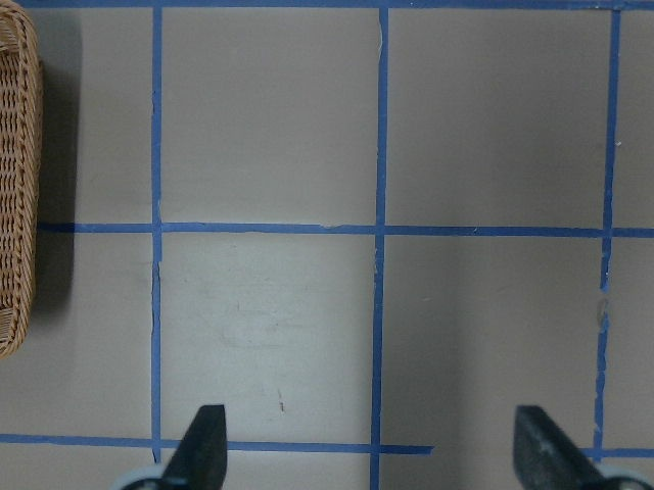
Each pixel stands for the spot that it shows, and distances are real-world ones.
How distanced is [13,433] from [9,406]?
0.030 metres

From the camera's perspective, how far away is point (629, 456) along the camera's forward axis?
20.15 inches

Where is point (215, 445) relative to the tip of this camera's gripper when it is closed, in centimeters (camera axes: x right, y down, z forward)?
(-4.4, -0.2, -2.8)

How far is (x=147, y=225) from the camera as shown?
51.0 cm

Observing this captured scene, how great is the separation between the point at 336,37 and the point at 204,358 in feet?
1.219

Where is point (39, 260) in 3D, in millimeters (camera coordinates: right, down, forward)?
(-315, 15, 513)

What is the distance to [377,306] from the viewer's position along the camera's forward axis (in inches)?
20.05

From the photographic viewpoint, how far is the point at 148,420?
0.518m

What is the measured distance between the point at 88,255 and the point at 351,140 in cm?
30.9

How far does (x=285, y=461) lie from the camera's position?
0.517 m

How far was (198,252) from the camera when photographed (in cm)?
51.0

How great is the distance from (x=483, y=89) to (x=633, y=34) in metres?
0.166

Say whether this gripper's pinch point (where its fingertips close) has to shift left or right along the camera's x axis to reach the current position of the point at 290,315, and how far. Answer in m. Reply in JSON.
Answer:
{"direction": "left", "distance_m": 0.054}

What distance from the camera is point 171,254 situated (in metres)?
0.511

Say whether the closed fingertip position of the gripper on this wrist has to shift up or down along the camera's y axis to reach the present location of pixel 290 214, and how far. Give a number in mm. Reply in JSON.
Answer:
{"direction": "up", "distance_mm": 92}

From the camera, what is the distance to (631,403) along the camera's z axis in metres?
0.509

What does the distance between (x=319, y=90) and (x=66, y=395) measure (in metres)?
0.430

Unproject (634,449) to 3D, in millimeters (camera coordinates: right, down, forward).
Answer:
(330, 220, 511)

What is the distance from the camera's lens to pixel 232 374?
1.688ft

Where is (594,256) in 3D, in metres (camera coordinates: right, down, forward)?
(0.281, 0.010, 0.504)

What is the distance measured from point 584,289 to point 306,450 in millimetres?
346

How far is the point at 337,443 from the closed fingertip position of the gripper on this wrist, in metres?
0.388
